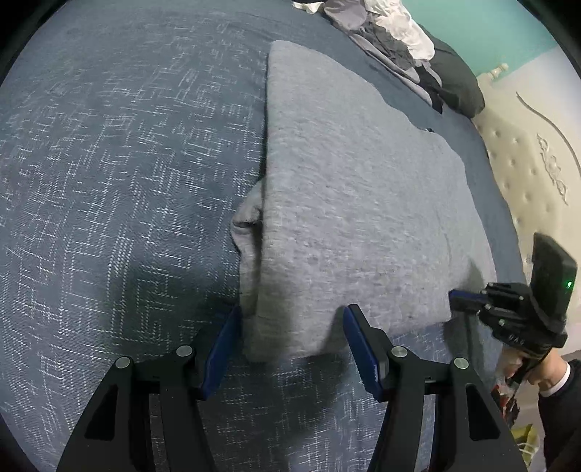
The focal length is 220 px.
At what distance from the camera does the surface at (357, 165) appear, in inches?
6.1 inches
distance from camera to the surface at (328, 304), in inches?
4.4 inches
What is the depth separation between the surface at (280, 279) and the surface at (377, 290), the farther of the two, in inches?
1.3 inches
